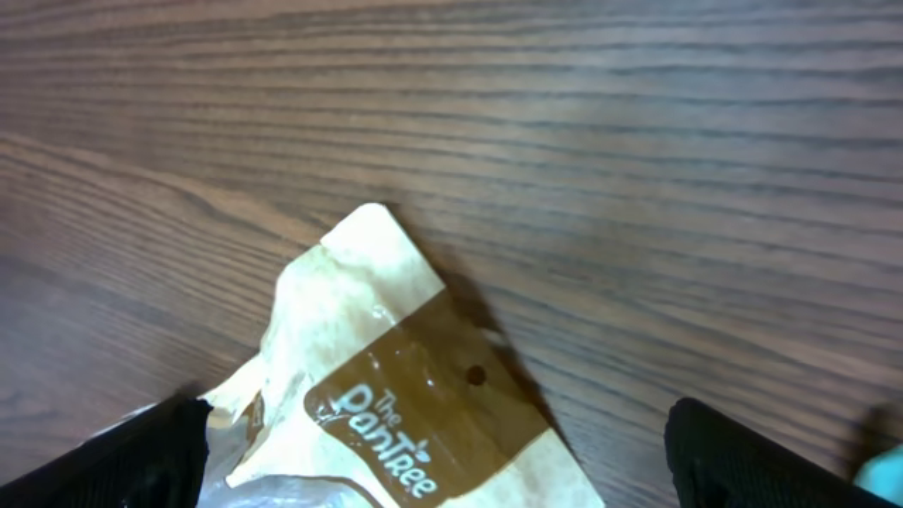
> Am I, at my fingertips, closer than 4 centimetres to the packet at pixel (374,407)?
no
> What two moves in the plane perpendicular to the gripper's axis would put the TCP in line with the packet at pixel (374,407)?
left: 2.7 centimetres, then down: 4.8 centimetres
